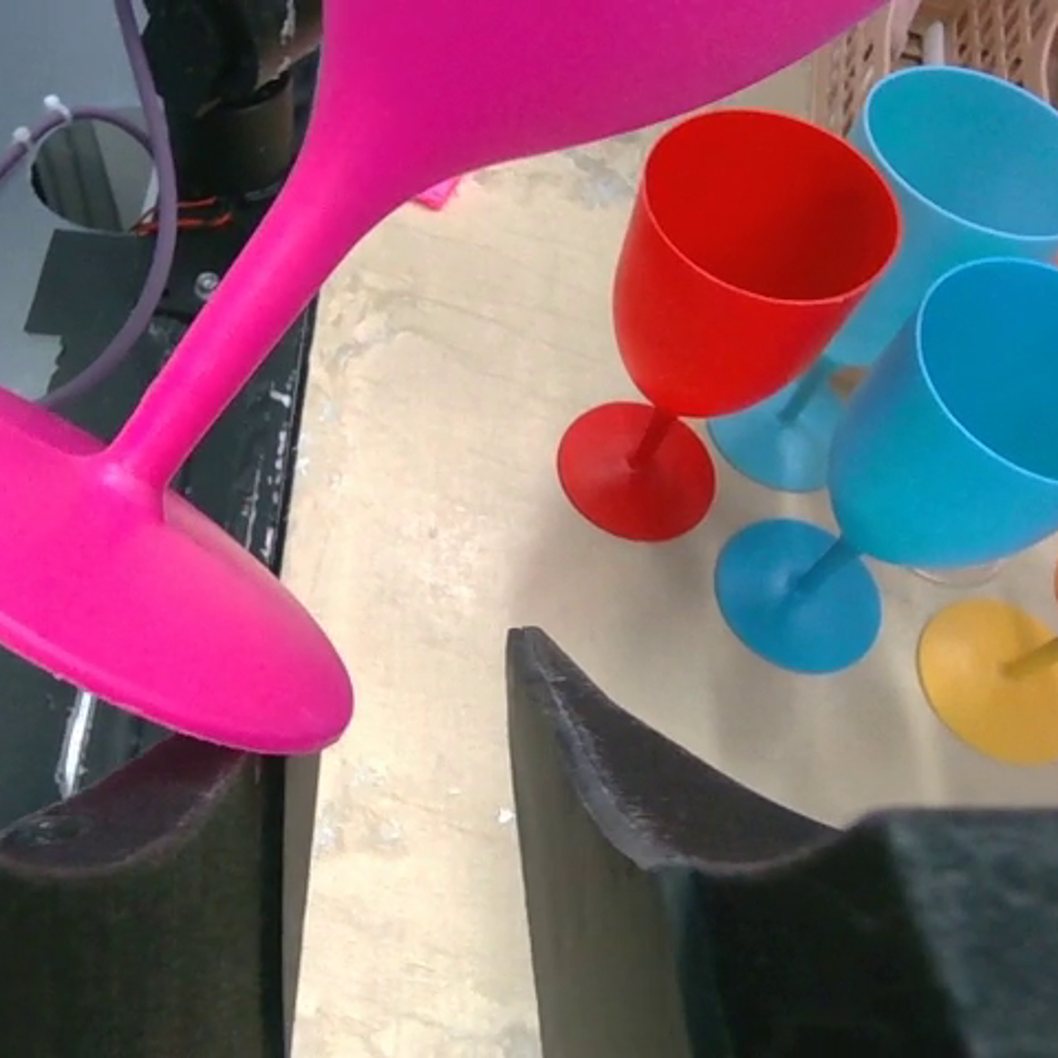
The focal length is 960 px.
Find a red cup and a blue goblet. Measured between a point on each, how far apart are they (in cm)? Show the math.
Red cup: pixel (761, 241), depth ≈ 34.9 cm
Blue goblet: pixel (1015, 417), depth ≈ 33.1 cm
Offset across the image ≈ 10.6 cm
Depth offset = 34.9 - 33.1 = 1.8 cm
Straight-line distance = √(offset across the image² + depth offset²) = √(10.6² + 1.8²) = 10.8 cm
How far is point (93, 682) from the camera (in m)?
0.08
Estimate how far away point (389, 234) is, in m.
0.50
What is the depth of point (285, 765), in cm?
10.3
